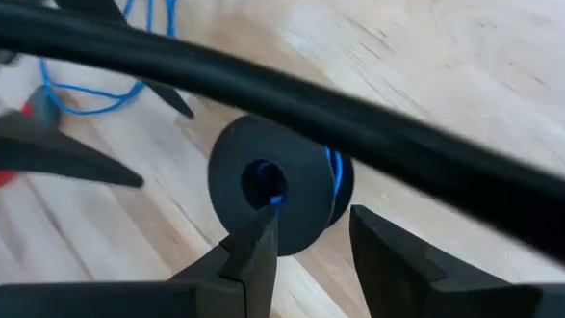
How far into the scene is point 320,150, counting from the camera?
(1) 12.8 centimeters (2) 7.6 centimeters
1
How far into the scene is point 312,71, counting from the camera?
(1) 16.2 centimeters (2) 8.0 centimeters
1
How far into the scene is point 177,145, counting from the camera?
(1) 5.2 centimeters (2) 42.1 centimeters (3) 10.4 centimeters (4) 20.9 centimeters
4
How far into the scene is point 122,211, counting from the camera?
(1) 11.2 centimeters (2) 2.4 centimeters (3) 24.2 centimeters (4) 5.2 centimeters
3
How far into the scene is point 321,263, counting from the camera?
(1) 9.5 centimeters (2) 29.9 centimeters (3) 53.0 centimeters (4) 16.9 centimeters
4
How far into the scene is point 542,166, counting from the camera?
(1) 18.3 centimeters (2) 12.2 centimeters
2
